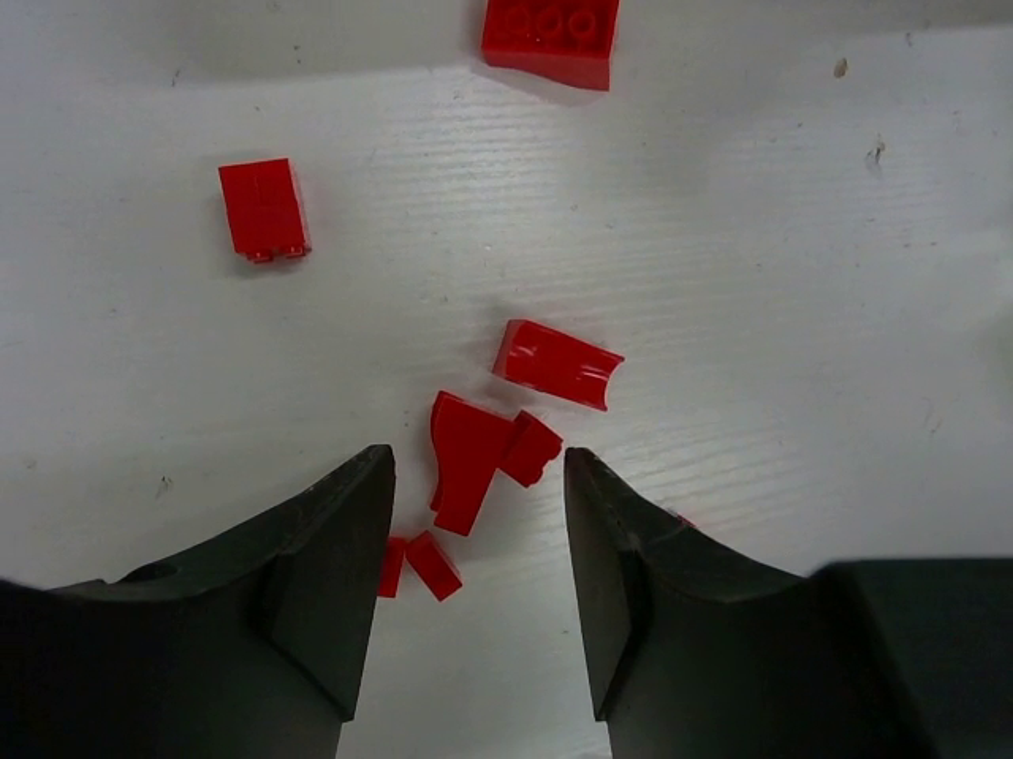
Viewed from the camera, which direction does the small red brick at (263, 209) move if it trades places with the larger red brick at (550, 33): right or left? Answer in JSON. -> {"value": "right"}
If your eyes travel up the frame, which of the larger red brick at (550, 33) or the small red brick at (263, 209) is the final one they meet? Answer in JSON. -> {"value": "the larger red brick"}
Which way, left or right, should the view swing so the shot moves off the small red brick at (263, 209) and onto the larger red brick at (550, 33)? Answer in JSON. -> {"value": "right"}
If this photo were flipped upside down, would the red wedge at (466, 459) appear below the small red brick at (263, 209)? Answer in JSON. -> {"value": "no"}
